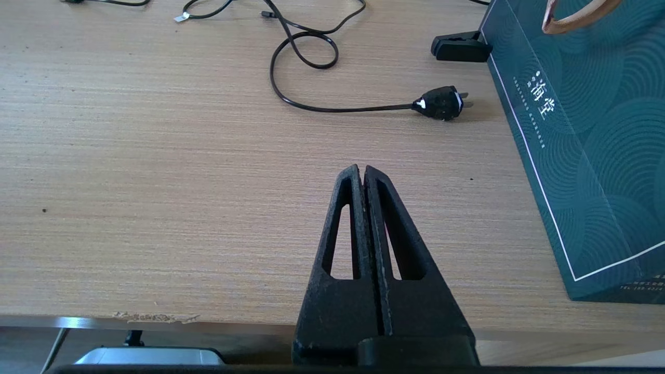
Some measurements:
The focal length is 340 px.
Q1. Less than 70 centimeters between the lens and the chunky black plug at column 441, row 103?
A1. Yes.

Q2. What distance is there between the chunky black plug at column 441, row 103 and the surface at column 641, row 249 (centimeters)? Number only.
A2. 19.4

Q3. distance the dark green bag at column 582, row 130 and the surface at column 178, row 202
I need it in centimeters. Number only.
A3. 33.2

